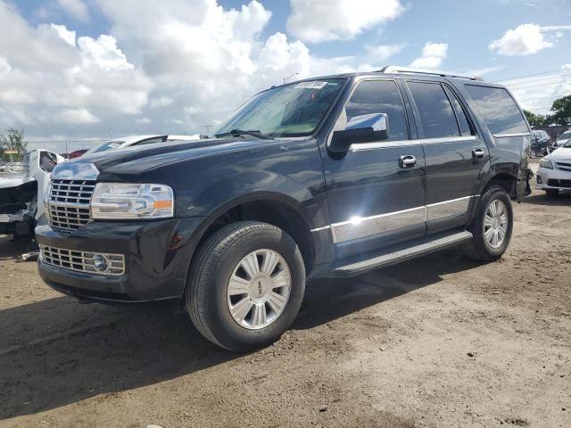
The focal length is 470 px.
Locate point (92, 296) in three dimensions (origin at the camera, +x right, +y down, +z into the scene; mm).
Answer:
(-1223, 522, 2949)

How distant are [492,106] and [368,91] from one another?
216cm

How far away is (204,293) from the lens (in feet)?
9.39

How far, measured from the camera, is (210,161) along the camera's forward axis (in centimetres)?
300

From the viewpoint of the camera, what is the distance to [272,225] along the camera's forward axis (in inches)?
131

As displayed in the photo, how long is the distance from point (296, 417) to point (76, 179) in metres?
2.02

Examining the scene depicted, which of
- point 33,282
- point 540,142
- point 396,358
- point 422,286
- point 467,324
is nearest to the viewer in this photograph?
point 396,358

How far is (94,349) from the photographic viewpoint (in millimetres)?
3416

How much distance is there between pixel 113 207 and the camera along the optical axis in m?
2.82

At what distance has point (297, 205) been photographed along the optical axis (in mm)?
3311

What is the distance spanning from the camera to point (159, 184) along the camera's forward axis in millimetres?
2799

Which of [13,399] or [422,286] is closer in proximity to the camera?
[13,399]

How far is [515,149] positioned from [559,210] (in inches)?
176

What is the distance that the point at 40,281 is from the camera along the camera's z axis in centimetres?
549

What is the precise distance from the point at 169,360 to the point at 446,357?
6.02 feet

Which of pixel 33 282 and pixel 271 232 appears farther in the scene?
pixel 33 282

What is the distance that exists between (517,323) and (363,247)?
128 centimetres

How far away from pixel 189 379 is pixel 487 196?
379 cm

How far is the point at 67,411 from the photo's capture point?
103 inches

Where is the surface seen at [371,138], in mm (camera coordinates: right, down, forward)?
(660, -578, 3570)

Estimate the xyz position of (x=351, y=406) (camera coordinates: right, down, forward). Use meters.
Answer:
(0.36, 1.03, 2.49)

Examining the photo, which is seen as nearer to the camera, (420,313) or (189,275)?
(189,275)

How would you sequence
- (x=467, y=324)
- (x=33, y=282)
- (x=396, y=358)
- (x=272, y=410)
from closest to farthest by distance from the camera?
(x=272, y=410)
(x=396, y=358)
(x=467, y=324)
(x=33, y=282)
